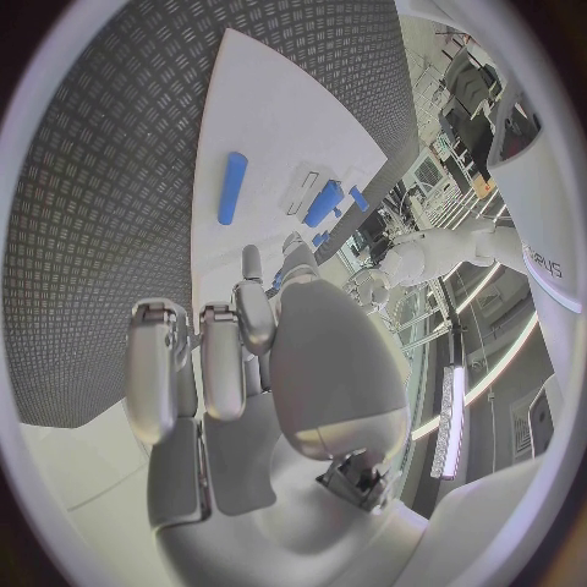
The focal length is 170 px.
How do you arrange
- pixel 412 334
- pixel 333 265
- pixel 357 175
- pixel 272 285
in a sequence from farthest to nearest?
pixel 412 334 > pixel 333 265 > pixel 272 285 > pixel 357 175

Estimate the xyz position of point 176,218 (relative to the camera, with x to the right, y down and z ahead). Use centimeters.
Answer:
(-9.2, -4.9, 11.2)

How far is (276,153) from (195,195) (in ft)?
0.250

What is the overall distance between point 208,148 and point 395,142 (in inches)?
14.37

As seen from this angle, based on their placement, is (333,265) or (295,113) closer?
(295,113)

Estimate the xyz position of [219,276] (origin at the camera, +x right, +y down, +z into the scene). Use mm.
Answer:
(-100, -18, 226)

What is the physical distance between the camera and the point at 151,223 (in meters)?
0.096

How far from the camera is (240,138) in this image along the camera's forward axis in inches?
3.79

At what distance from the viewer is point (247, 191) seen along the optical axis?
0.142 meters

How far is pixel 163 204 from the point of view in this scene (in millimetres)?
94

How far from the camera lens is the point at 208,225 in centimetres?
14.1

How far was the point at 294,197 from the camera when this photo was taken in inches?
7.07

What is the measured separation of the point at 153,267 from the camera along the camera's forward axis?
12.7 centimetres

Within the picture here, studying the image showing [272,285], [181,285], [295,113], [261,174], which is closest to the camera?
[295,113]

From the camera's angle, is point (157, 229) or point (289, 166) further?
point (289, 166)

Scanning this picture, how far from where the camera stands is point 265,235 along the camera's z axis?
0.751 feet

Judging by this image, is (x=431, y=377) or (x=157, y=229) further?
(x=431, y=377)

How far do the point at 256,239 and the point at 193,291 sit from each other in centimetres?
10.6

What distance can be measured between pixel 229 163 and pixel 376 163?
12.26 inches

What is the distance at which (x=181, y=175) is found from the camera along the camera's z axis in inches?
3.53

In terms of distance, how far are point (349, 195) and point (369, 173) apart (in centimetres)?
6.2

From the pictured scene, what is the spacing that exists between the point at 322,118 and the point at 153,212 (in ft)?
0.524

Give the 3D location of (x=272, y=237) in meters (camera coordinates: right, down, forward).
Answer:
(-0.025, -0.067, 0.245)
